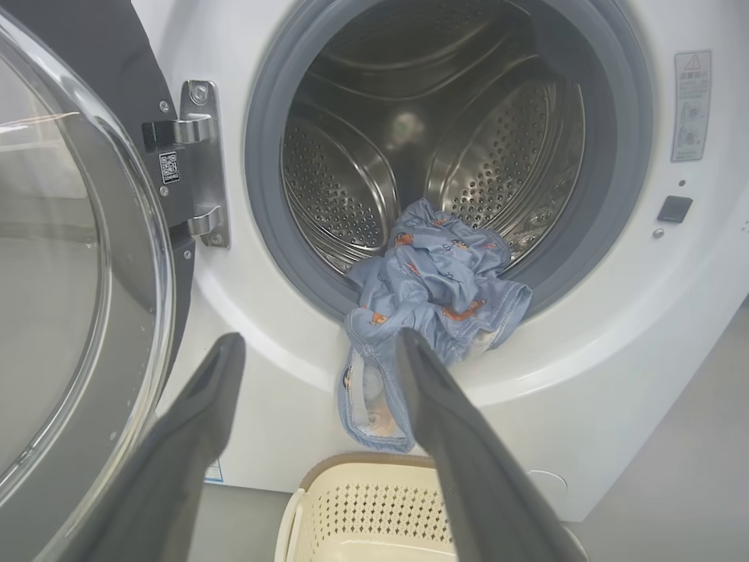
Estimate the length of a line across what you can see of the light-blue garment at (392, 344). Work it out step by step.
Actual size ≈ 26.1 cm
Endpoints: (338, 407), (491, 231)
Size in pixels = √((491 - 338)² + (407 - 231)²) = 233 px
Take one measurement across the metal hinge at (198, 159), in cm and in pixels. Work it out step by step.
Actual size ≈ 14.1 cm
Endpoints: (192, 80), (206, 245)
Size in pixels = √((206 - 192)² + (245 - 80)²) = 166 px
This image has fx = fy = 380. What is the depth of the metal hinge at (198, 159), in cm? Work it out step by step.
Depth = focal length × actual size / size in pixels = 380 × 14.1 / 166 = 32.3 cm
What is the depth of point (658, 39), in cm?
26.2
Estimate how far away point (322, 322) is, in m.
0.413
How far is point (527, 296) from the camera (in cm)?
37.0
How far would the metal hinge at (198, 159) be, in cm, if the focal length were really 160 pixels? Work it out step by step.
Depth = focal length × actual size / size in pixels = 160 × 14.1 / 166 = 13.6 cm
